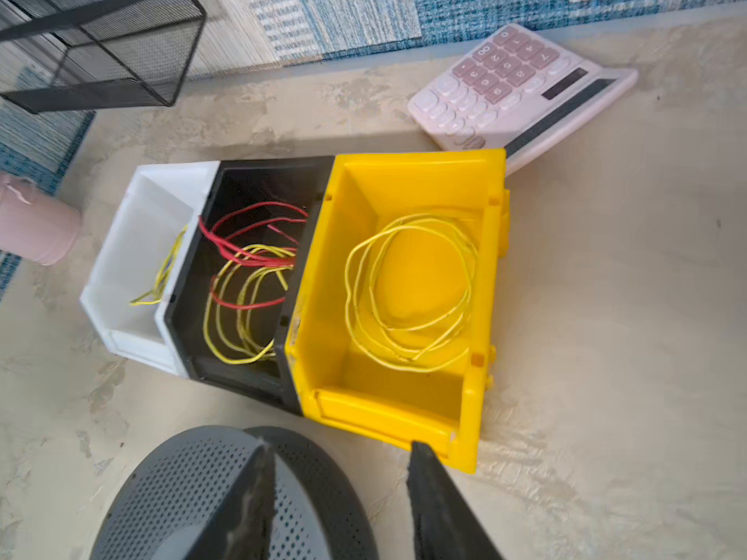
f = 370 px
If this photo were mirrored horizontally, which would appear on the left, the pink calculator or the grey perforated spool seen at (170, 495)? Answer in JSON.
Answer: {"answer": "the pink calculator"}
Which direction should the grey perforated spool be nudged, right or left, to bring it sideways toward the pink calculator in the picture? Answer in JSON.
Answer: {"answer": "right"}
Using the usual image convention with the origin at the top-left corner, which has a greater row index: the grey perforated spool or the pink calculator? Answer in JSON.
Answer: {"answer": "the grey perforated spool"}
